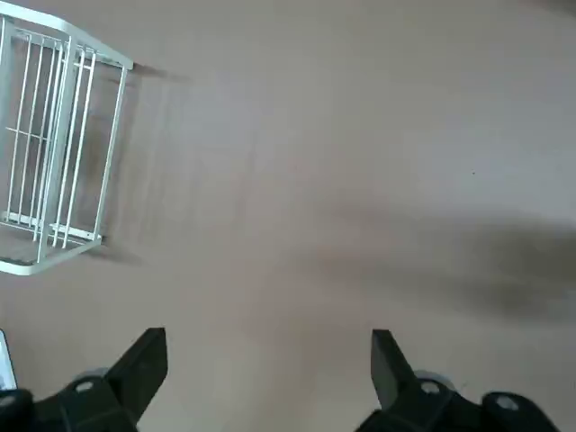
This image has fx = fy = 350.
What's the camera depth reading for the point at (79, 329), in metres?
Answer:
0.642 m
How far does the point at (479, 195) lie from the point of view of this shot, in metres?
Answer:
0.590 m
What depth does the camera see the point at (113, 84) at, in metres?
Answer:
0.569 m
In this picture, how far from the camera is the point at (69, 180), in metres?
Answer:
0.596 m
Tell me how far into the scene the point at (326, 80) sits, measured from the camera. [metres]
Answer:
0.564 m
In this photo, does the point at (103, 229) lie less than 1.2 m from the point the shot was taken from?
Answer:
yes
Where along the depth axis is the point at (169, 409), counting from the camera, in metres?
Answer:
0.666 m
